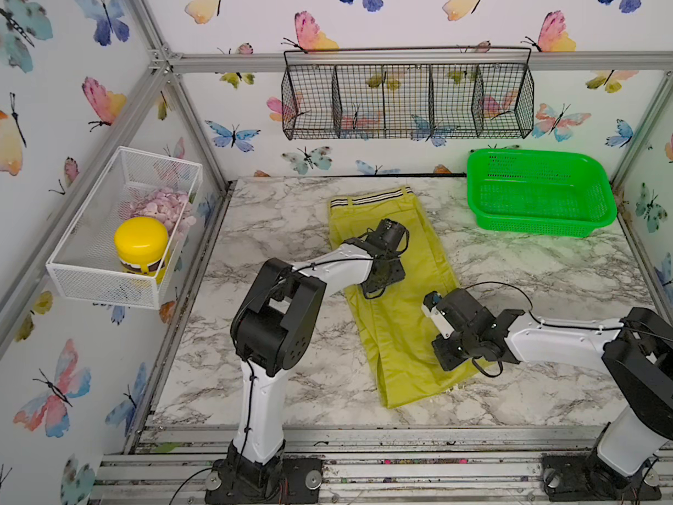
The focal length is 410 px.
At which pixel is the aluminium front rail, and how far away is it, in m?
(160, 466), 0.781 m
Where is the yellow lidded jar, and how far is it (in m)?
(140, 242), 0.644 m
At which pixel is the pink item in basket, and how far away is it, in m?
(174, 209), 0.700 m
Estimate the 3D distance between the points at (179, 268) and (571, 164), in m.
1.092
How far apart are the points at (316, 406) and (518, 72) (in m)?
0.849
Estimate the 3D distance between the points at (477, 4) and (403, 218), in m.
0.548
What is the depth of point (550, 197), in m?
1.200
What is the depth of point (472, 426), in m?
0.822
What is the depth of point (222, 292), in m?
1.010
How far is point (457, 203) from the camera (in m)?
1.188
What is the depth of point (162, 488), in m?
0.748
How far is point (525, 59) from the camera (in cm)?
93.6
